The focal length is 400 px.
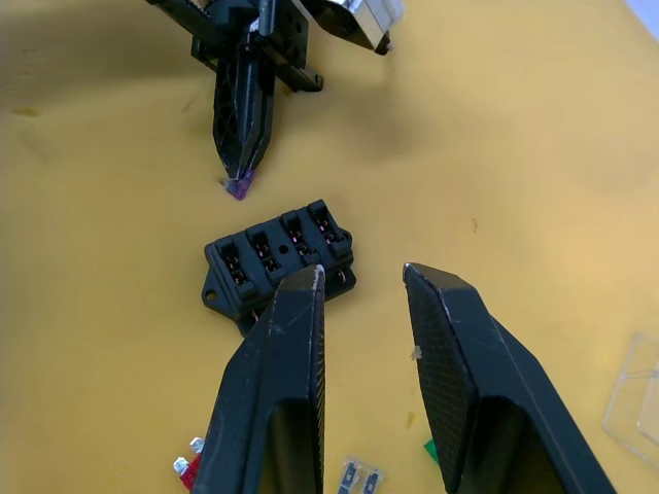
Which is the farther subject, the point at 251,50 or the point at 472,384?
the point at 251,50

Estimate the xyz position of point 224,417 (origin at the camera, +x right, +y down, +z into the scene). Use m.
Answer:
(-0.015, 0.025, 0.058)

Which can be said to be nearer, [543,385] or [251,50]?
[543,385]

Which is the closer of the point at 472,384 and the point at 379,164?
the point at 472,384

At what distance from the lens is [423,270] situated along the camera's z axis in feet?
0.308

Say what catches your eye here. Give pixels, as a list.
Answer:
- green fuse (430,449)

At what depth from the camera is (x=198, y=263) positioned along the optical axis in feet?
0.680

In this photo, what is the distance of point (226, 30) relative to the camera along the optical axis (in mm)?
221

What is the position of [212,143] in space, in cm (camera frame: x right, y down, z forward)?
(-7.0, -6.0, 23.8)

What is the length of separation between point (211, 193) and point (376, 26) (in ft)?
0.449

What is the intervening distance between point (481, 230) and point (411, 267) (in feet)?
0.548

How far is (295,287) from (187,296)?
5.35 inches

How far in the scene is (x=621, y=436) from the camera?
0.662 ft

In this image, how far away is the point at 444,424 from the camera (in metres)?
0.072

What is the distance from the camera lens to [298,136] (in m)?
0.253

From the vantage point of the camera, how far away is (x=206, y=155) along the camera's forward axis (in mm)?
235

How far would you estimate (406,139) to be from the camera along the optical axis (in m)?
0.269

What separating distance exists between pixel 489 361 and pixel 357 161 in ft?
0.665
